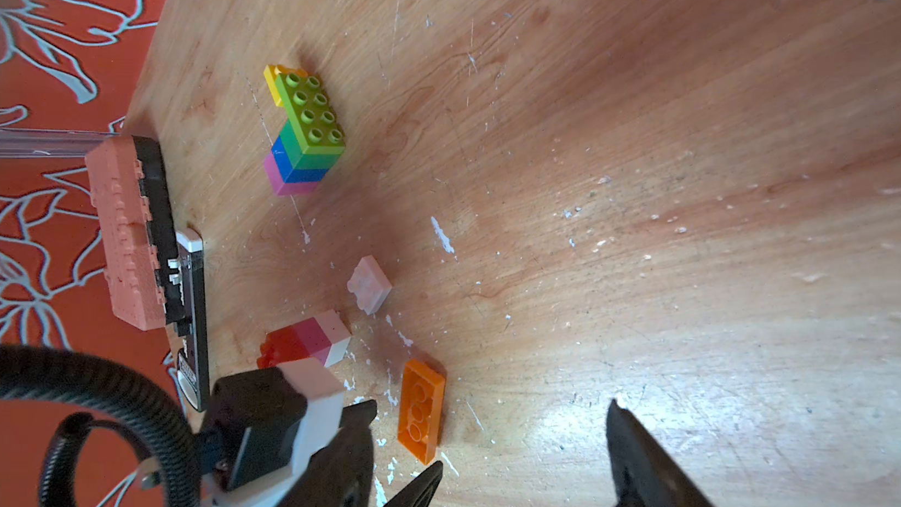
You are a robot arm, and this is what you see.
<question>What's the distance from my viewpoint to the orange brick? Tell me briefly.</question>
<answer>Close to 26.3 cm.</answer>
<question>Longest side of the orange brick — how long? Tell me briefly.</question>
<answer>Around 7.0 cm, longest side.</answer>
